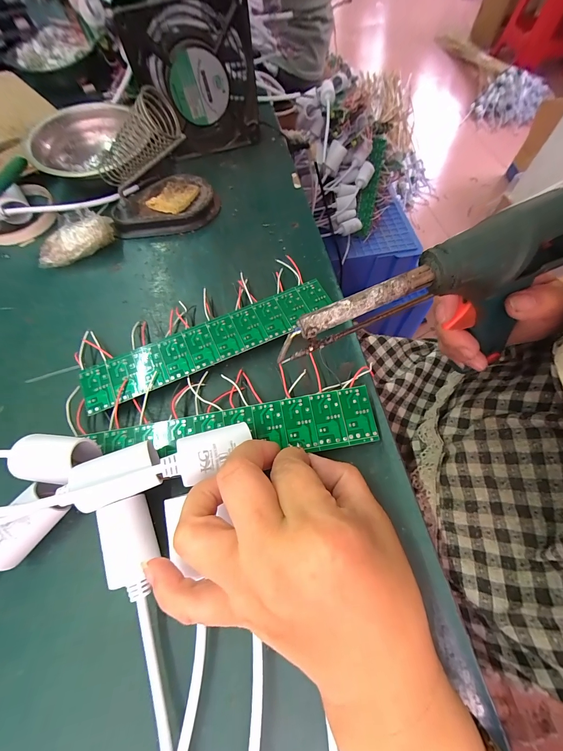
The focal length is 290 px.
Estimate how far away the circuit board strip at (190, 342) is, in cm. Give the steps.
Edges: (83, 394), (328, 296)
Physical span ≈ 21.1 cm
Span in the image = √((328 - 83)² + (394 - 296)²) = 264 px
Distance from the camera = focal length · physical span / span in the image = 290 · 21.1 / 264 = 23.2 cm
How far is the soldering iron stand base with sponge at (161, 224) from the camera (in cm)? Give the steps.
Edges: (113, 225), (215, 193)
Physical span ≈ 11.2 cm
Span in the image = √((215 - 113)² + (225 - 193)²) = 107 px
Distance from the camera = focal length · physical span / span in the image = 290 · 11.2 / 107 = 30.4 cm
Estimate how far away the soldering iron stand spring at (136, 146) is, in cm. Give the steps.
Edges: (171, 104), (100, 176)
Physical span ≈ 8.5 cm
Span in the image = √((171 - 100)² + (176 - 104)²) = 101 px
Distance from the camera = focal length · physical span / span in the image = 290 · 8.5 / 101 = 24.4 cm
